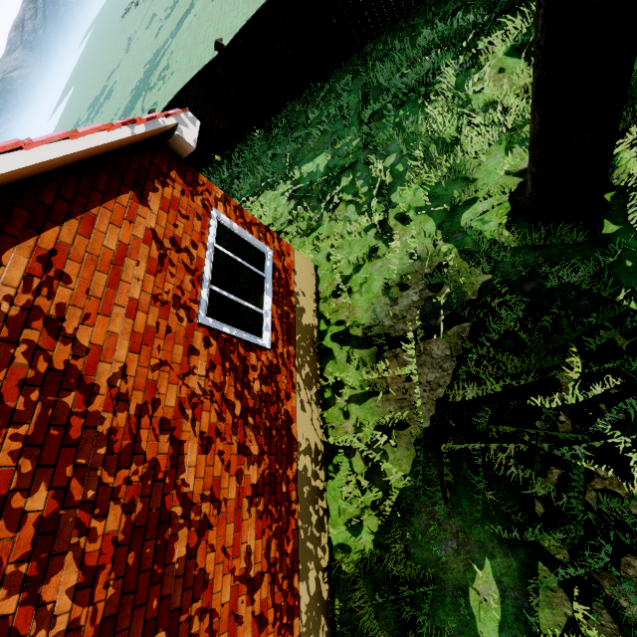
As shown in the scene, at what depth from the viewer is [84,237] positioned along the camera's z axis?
333 centimetres

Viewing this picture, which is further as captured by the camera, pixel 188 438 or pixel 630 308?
pixel 630 308

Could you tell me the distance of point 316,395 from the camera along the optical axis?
19.9ft

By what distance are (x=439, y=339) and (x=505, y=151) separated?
143 inches

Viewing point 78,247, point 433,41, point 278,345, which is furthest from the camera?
point 433,41

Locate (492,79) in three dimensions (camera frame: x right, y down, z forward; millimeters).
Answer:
(3300, -4548, 6051)

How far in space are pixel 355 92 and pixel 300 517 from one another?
1017cm

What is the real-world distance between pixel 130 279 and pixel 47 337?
3.44 ft

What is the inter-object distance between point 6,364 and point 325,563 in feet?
16.4

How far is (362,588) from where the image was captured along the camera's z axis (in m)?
4.64

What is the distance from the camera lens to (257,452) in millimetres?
4477

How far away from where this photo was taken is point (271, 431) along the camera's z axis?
4816 mm

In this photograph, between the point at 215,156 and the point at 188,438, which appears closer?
the point at 188,438

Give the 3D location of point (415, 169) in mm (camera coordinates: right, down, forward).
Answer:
(2000, -3066, 6562)

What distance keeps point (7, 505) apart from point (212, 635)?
2.45 m

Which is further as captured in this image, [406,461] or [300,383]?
[300,383]

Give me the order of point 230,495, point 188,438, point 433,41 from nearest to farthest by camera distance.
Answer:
point 188,438
point 230,495
point 433,41

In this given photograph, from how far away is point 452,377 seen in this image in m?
4.94

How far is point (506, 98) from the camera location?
19.5ft

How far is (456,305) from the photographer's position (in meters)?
5.17

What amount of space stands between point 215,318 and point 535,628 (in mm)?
5290

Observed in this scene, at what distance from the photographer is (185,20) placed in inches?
959

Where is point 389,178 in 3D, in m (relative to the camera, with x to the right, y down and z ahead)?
(1.53, -3.01, 6.86)
